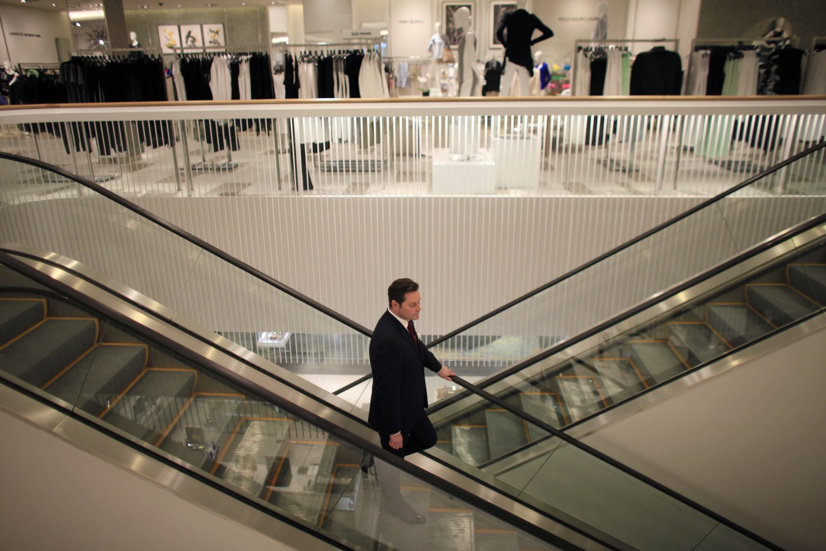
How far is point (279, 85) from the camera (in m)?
7.113
